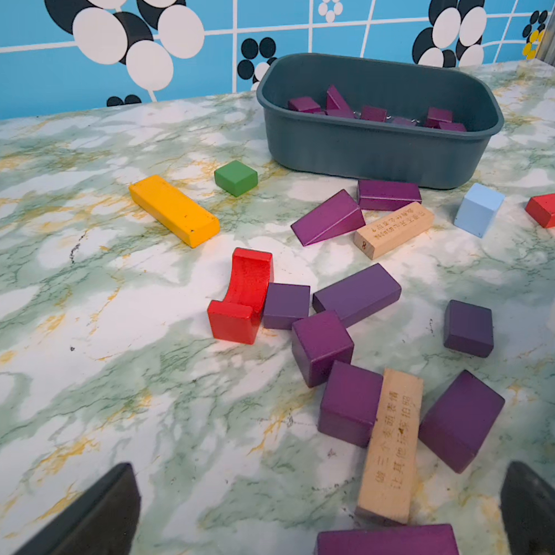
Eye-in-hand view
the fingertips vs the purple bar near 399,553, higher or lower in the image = higher
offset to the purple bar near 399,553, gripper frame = 3.7 cm right, 8.2 cm down, 2.7 cm forward
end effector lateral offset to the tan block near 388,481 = 3.9 cm right
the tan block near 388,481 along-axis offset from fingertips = 6.1 cm
